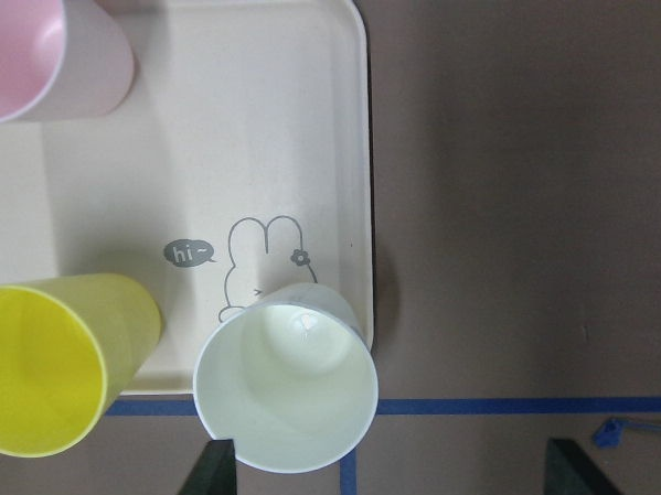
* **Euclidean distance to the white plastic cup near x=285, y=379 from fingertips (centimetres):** 11.4
